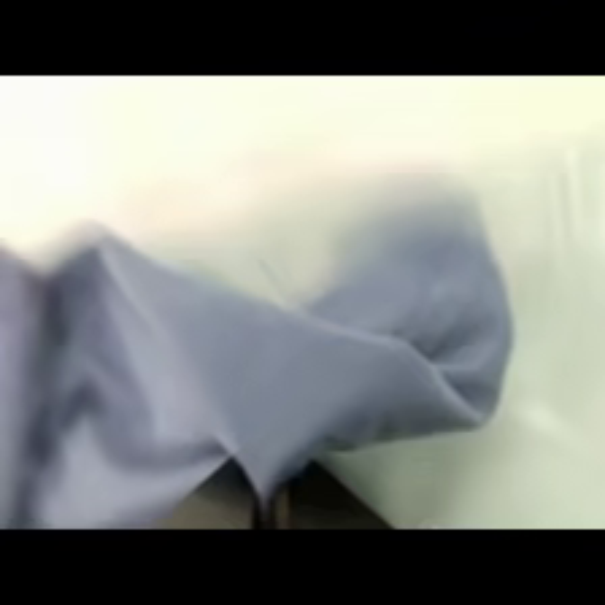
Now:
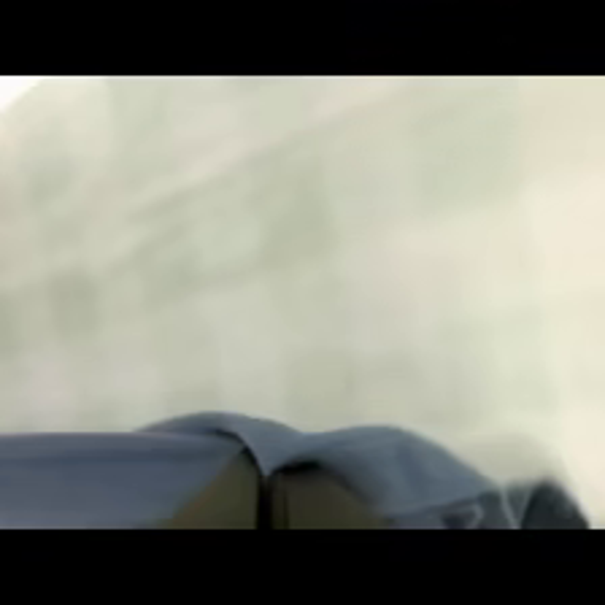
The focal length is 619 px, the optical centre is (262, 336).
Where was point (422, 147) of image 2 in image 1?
out of view
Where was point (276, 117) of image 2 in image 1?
out of view
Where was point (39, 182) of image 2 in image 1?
out of view
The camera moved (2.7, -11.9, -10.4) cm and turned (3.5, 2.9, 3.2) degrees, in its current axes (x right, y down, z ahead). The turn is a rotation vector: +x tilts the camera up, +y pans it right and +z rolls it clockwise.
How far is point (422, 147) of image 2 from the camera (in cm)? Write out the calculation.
Same point in image 1: out of view, so can't triangulate
Estimated depth ~ 25.0 cm
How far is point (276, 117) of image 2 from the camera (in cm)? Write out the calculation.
Same point in image 1: out of view, so can't triangulate
Estimated depth ~ 28.6 cm
